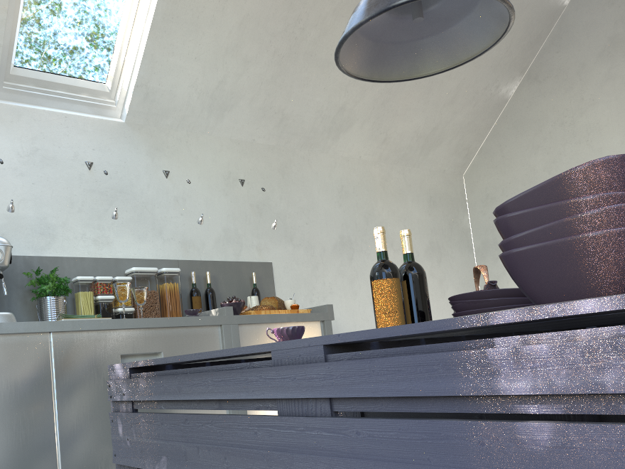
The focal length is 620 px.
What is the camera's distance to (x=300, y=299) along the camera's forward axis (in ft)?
14.9

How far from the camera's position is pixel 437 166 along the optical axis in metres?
5.93

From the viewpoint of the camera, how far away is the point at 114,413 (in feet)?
4.76

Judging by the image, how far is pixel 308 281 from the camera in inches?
182

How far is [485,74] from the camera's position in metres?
5.55

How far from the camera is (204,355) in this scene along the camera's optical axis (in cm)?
117

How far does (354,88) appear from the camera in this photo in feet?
15.9

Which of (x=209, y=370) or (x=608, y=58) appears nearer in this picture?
(x=209, y=370)

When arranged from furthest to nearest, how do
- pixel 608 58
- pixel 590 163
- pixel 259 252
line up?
pixel 608 58, pixel 259 252, pixel 590 163

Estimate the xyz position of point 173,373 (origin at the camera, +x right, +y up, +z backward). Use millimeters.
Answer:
(-293, -291, -1265)

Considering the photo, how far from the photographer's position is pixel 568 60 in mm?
5561

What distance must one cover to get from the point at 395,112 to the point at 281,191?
1.23 meters

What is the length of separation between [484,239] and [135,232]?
11.3 ft

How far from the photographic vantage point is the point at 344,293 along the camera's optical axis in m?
4.84

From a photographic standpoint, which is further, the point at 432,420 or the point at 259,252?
the point at 259,252

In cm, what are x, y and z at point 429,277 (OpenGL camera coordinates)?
(99, -38, -556)

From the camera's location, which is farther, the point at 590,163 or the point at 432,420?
the point at 590,163

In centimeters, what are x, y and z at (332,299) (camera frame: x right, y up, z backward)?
(14, -49, -475)

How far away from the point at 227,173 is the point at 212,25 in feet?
3.17

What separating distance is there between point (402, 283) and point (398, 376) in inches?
46.4

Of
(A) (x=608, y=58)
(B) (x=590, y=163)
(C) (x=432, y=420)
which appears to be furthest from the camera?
(A) (x=608, y=58)

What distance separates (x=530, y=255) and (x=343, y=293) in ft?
12.7

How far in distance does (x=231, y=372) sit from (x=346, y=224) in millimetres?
3989
